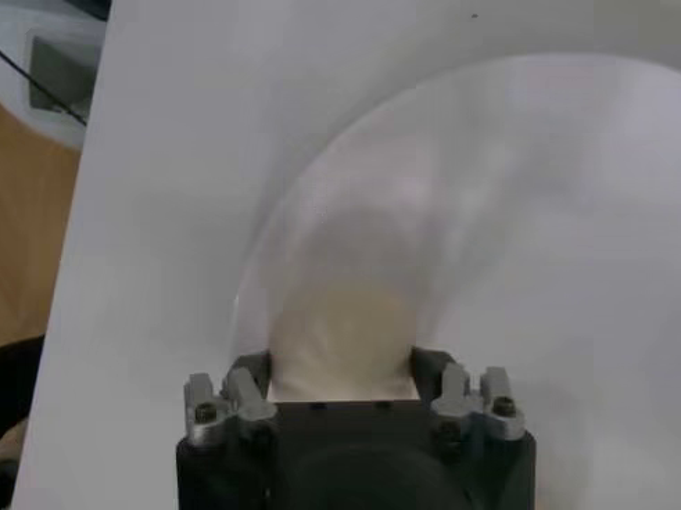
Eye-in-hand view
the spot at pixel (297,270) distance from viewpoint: 23.4 centimetres
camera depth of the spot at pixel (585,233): 23.5 centimetres
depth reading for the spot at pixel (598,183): 23.1 centimetres
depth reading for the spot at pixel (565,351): 23.9 centimetres
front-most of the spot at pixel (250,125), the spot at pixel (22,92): the spot at pixel (250,125)
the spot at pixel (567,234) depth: 23.6 centimetres
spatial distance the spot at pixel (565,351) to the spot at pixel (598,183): 8.7 centimetres
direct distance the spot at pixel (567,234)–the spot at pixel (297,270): 14.0 centimetres
